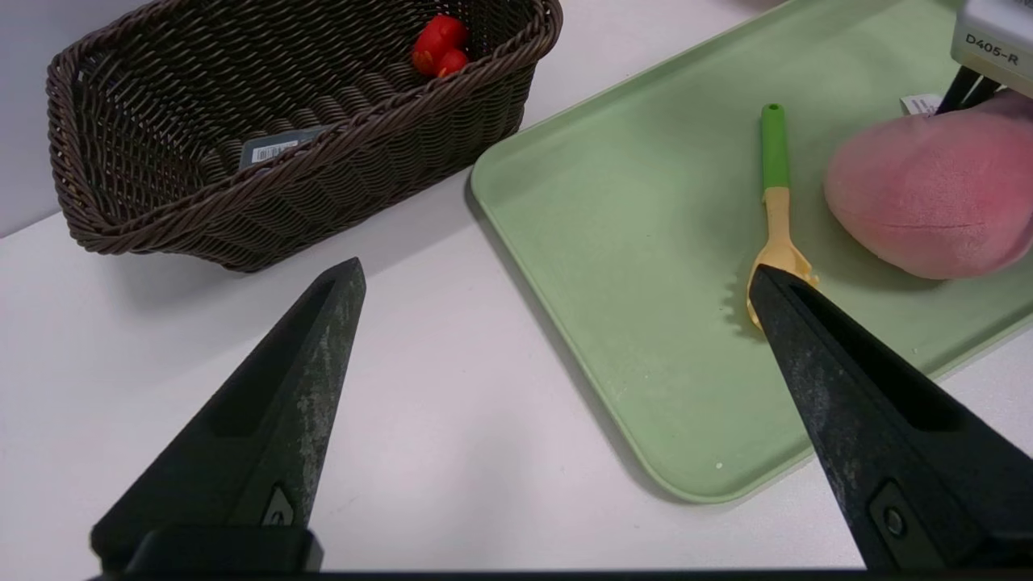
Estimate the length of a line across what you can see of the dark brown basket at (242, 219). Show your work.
Actual size ≈ 28.0 cm
Opposite edges: (48, 136), (509, 136)
Apparent size = 509 - 48 = 461 px
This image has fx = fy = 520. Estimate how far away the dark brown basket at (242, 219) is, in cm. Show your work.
Distance from the camera = focal length * actual size / apparent size = 520 * 28.0 / 461 = 31.6 cm
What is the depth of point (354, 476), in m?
0.286
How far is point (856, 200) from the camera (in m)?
0.274
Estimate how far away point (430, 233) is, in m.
0.358
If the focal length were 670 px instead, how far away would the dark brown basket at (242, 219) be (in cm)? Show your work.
Distance from the camera = focal length * actual size / apparent size = 670 * 28.0 / 461 = 40.7 cm
